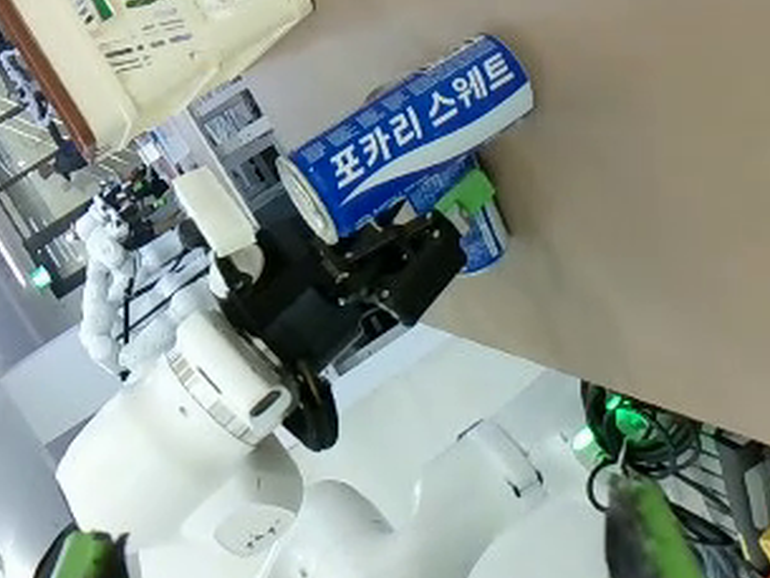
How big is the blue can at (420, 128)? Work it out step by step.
Actual span ~ 13.5 cm
Edges: (299, 206), (518, 66)
Span in the image = sqrt((518 - 299)**2 + (206 - 66)**2) = 260 px
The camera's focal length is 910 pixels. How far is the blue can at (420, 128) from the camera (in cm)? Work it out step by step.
Depth = focal length * actual span / span in the image = 910 * 13.5 / 260 = 47.2 cm
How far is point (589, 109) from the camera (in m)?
0.439
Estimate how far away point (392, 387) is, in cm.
200.4
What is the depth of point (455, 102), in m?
0.457
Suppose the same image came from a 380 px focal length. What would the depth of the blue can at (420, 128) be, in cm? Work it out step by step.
Depth = focal length * actual span / span in the image = 380 * 13.5 / 260 = 19.7 cm
